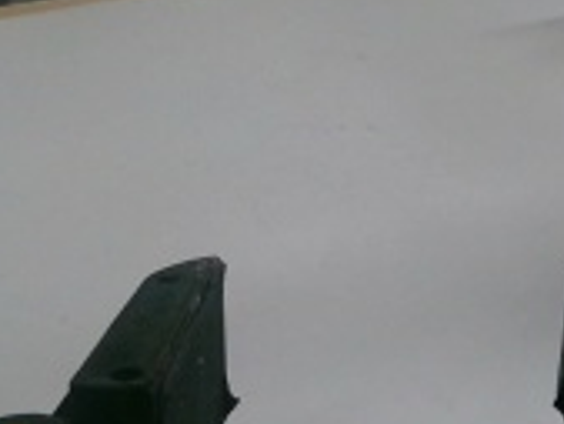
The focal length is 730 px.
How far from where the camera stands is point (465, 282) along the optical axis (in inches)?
11.64

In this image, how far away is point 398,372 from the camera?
0.261 m

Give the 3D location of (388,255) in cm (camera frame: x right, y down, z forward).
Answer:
(4.6, 1.9, 30.9)

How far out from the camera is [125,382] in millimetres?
72

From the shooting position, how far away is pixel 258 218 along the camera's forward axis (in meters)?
0.329

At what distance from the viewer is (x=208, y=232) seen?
0.324 metres

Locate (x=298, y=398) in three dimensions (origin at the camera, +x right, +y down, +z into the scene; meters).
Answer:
(0.006, 0.067, 0.254)

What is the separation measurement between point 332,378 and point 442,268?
0.075 meters

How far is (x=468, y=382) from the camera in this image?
25.6cm

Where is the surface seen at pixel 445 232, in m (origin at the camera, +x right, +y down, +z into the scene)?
(0.073, 0.009, 0.319)

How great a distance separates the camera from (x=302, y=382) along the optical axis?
0.850 feet

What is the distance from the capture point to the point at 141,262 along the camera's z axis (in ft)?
1.019

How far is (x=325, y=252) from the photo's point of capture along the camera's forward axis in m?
0.311
